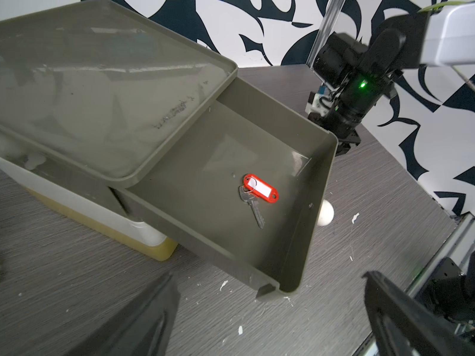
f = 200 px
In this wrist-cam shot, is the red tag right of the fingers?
no
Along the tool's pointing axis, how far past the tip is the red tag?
Estimated 5.8 inches.
